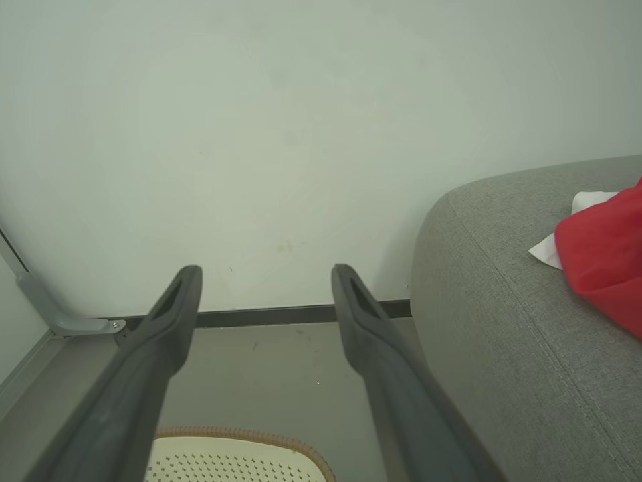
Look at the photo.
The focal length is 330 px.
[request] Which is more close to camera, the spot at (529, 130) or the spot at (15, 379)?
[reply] That's the spot at (529, 130).
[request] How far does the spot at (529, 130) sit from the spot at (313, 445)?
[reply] About 23.7 in.
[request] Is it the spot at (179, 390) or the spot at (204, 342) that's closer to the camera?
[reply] Going with the spot at (179, 390).
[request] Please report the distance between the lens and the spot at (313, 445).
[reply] Its depth is about 20.6 in.
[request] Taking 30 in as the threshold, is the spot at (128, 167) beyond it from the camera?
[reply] No.
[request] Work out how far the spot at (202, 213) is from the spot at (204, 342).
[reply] approx 13.1 in
